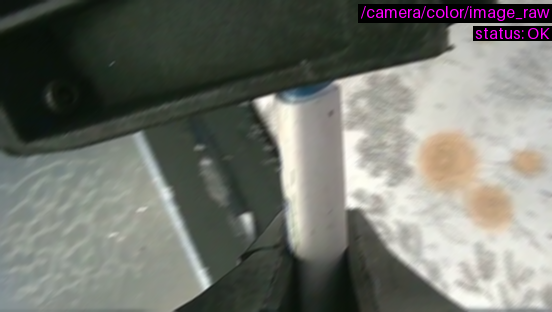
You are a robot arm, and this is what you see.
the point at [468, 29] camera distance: 352 millimetres
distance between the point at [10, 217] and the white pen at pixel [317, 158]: 671 millimetres
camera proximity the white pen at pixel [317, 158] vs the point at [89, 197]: the white pen at pixel [317, 158]
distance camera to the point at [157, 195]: 521 millimetres
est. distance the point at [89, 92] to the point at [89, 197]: 506 millimetres
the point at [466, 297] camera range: 343 millimetres
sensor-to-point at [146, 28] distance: 94 millimetres
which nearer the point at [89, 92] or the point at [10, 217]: the point at [89, 92]
